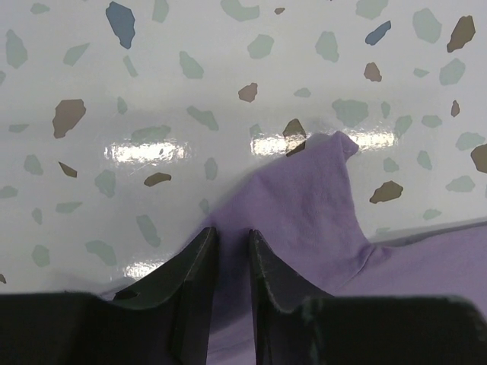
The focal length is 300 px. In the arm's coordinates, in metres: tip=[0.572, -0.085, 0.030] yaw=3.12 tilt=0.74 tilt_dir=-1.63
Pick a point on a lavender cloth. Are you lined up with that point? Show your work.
Lavender cloth: pixel (297, 199)
Going straight down, the gripper lands at: (231, 229)
Offset right in the picture ≈ 0.035 m
Offset up in the picture ≈ 0.016 m
Picture right, in the arm's axes = (cos(yaw), sin(yaw)) = (cos(3.12), sin(3.12)) = (-1.000, 0.022)
Picture up, in the arm's axes = (-sin(yaw), cos(yaw)) = (-0.022, -1.000)
Move = offset right × picture right + offset up × picture up = 0.035 × (-1.000, 0.022) + 0.016 × (-0.022, -1.000) = (-0.035, -0.015) m
Goal = tip + move = (0.572, -0.085) + (-0.035, -0.015) = (0.537, -0.100) m
Length of the move = √((-0.035)² + (-0.015)²) = 0.038 m
Lined up (within 0.02 m)? 0.038 ≥ 0.02, so no
